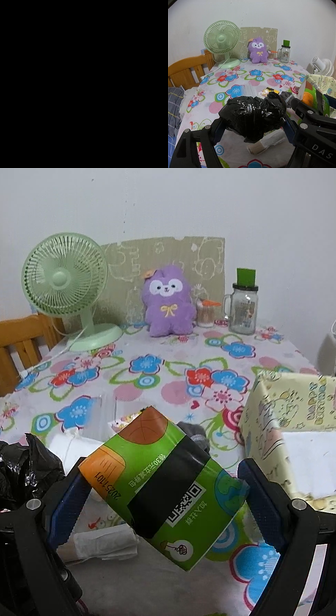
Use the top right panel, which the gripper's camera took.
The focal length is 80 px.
The camera sees the pack at <310, 95> at a depth of 3.8 inches.
The distance from the camera to the flowered tablecloth at <232, 80> is 15.6 inches.
From where the picture was taken, the surface at <245, 117> is about 2.9 inches away.
The camera is separated from the green fan at <222, 42> by 15.1 inches.
Looking through the camera, the surface at <314, 80> is about 9.5 inches away.
